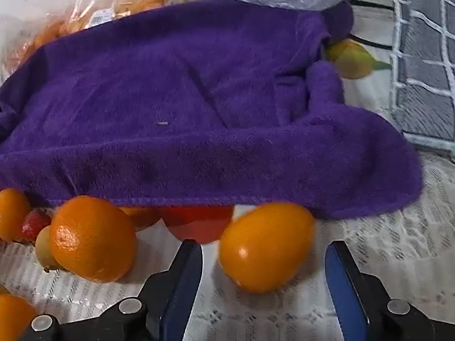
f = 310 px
Which side is the small red fruit located at <36, 220> on compared to the purple cloth located at <216, 100> in the image, right or left? Answer: left
Does the smooth oval orange located at <266, 245> measure over 9.7 centimetres across? Answer: no
Quick one: in the image, is the small red fruit located at <36, 220> down or up from the purple cloth located at <216, 100>? Answer: down
Compared with the smooth oval orange located at <266, 245>, is the purple cloth located at <216, 100> down or up in the picture? Answer: up
From the camera's point of view, does the smooth oval orange located at <266, 245> need to move closer or farther to get to the purple cloth located at <216, 100>? Answer: farther
To get the small red fruit located at <36, 220> over to the smooth oval orange located at <266, 245>, would it have to go right or left in the image? Answer: right
